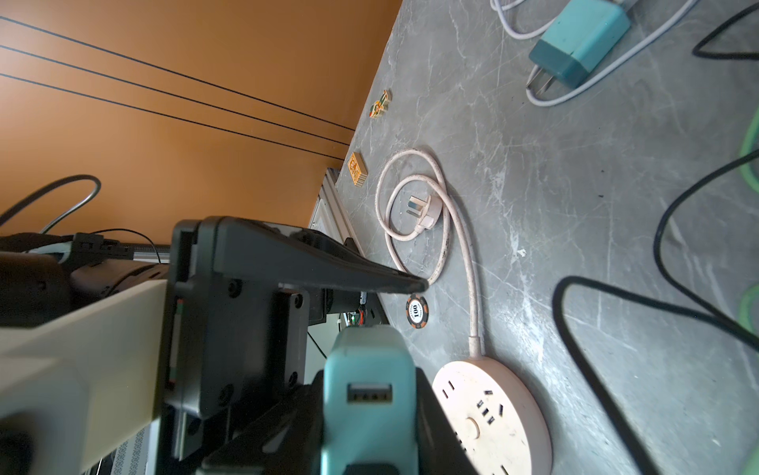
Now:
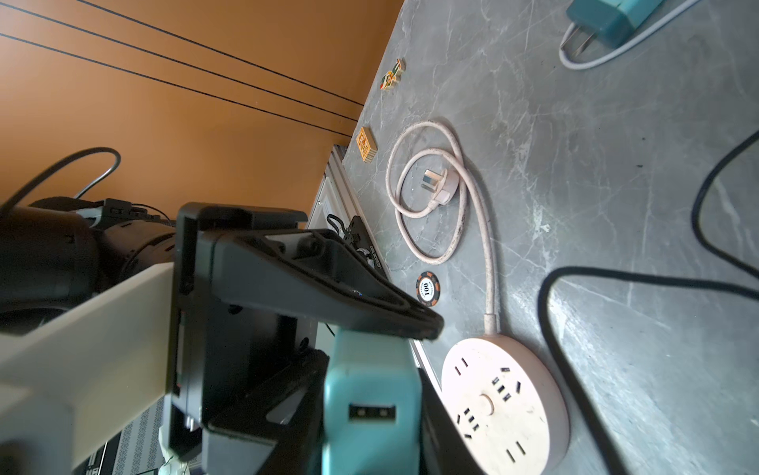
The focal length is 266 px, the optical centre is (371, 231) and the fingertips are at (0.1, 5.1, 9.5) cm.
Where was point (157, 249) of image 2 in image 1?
[140, 278]
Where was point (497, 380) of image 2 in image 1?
[481, 403]
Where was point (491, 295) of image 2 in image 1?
[475, 318]
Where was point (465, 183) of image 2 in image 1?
[447, 208]
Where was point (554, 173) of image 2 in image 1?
[527, 201]
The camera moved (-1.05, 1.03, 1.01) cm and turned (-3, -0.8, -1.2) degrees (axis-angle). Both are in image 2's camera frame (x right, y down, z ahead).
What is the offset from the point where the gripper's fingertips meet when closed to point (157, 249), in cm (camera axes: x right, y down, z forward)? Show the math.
Same point in image 1: (140, 278)
Lens distortion: small, but non-square pixels can throw off triangulation
Estimated depth ≈ 15.1 cm
Right of the camera = (x − centre x) × depth / focal length = (157 − 371) × 15.1 / 266 = -12.1 cm
Down from the camera = (y − centre y) × depth / focal length = (249 − 231) × 15.1 / 266 = 1.0 cm
Offset = (right, down, depth) − fingertips = (-12.1, 1.0, 15.1) − (0.1, 5.1, 9.5) = (-12.2, -4.1, 5.6) cm
Between the fingers? no
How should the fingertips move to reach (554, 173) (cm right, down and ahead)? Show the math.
Same point in image 1: (527, 201)
Lens distortion: small
Without the rotation = (527, 201) rotated by (3, 0.8, 1.2) degrees = (534, 190)
Shift in x = 534 − 554 = -20 px
Pixels from centre = 534 − 371 = 163 px
Depth = (focal length × move right − pixels from centre × move ahead) / shift = (266 × (-1.05) − 163 × 1.01) / (-20) = (-279.3 − 164.63) / (-20) = -443.93 / (-20) = 22.2 cm
Right of the camera ≈ 15.3 cm
Down from the camera ≈ -4.5 cm
Offset = (right, down, depth) − fingertips = (15.3, -4.5, 22.2) − (0.1, 5.1, 9.5) = (15.2, -9.6, 12.7) cm
Between the fingers? no
